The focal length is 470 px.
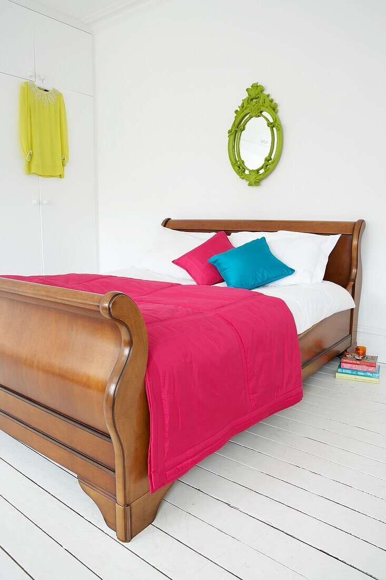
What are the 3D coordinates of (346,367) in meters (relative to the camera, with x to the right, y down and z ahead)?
(0.94, 0.48, 2.88)

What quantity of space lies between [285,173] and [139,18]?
214 cm

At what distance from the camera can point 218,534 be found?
148cm

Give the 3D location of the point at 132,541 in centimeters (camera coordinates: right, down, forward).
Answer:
(-19, 77, 144)

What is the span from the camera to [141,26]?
426cm

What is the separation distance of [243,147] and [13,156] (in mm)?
2015

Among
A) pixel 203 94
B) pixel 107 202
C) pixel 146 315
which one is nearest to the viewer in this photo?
pixel 146 315

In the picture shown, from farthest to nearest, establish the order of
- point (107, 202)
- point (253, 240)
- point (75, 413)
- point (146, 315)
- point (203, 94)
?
1. point (107, 202)
2. point (203, 94)
3. point (253, 240)
4. point (146, 315)
5. point (75, 413)

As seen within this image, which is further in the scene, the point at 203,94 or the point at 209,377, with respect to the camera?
the point at 203,94

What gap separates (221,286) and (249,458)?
1.16m

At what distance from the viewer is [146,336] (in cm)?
142

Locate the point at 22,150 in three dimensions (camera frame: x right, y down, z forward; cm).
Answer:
(-150, -124, 414)

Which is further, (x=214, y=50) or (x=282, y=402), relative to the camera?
(x=214, y=50)

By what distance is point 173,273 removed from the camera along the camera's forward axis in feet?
10.8

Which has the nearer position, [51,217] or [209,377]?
[209,377]

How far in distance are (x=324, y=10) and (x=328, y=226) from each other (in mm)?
1437

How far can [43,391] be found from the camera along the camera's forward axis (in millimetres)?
1684

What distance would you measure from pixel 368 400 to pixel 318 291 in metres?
0.66

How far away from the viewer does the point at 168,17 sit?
405 cm

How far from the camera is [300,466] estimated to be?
188 centimetres

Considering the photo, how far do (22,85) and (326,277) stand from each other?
10.1ft

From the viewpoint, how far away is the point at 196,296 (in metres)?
2.37

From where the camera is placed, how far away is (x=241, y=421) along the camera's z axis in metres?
1.86
